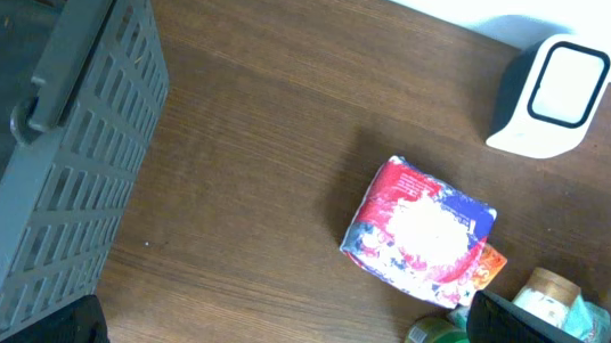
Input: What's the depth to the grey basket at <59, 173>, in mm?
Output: The grey basket at <59, 173> sits about 201 millimeters away.
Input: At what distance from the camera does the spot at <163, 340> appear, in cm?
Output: I'd say 40.3 centimeters.
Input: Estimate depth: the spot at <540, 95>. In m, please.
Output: The spot at <540, 95> sits about 0.422 meters away.
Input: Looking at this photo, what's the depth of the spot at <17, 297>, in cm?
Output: Maybe 19.9 centimeters.
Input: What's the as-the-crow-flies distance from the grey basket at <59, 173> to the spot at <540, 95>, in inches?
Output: Close to 18.3 inches.
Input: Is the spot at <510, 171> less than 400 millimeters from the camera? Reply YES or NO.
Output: NO
